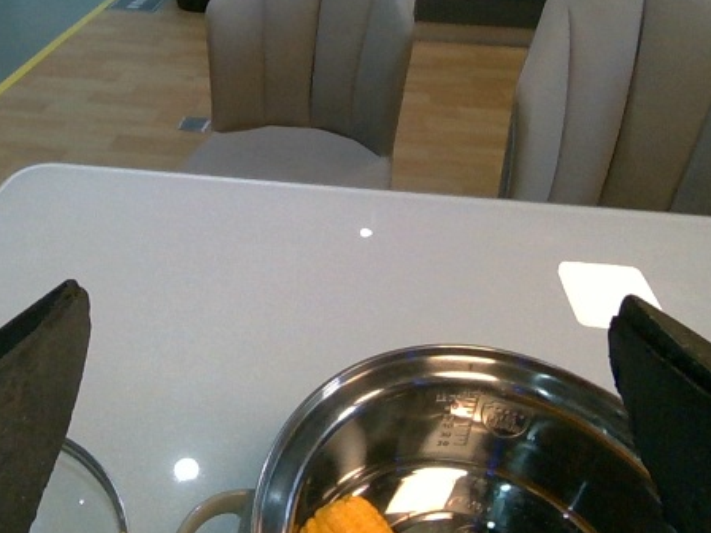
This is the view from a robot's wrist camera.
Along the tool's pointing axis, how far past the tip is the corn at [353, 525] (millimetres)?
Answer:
118
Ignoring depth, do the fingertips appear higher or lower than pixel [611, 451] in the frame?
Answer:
higher
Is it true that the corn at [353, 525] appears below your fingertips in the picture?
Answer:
yes
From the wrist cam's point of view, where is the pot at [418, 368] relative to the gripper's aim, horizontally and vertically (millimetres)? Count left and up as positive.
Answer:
(-66, -211)
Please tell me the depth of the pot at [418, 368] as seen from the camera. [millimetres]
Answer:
367
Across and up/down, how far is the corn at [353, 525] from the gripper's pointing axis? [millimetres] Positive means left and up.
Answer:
(-25, -258)
